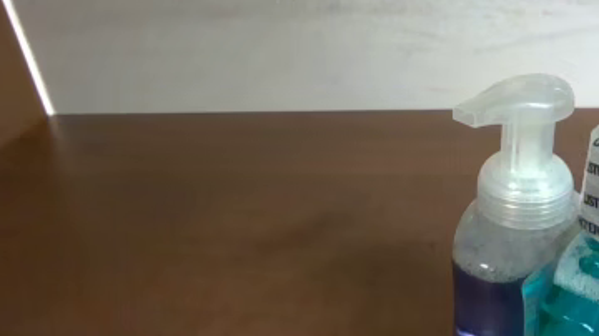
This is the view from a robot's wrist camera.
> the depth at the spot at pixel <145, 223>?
approx. 493 millimetres
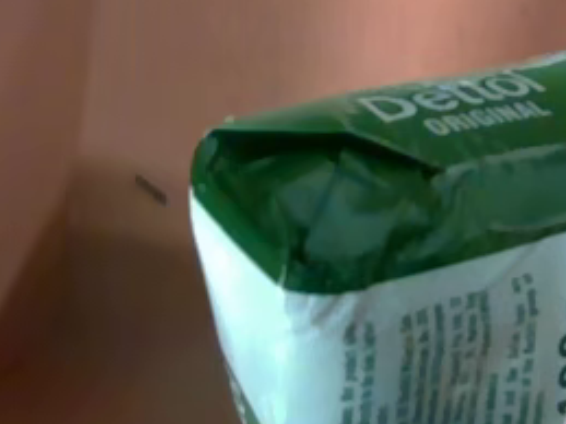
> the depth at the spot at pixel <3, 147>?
approx. 219 millimetres
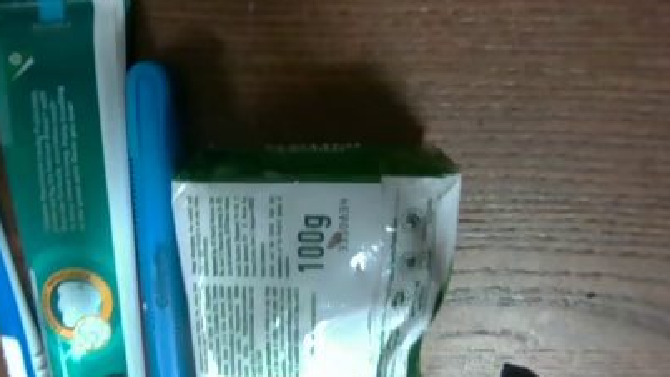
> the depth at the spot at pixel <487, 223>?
approx. 135 millimetres
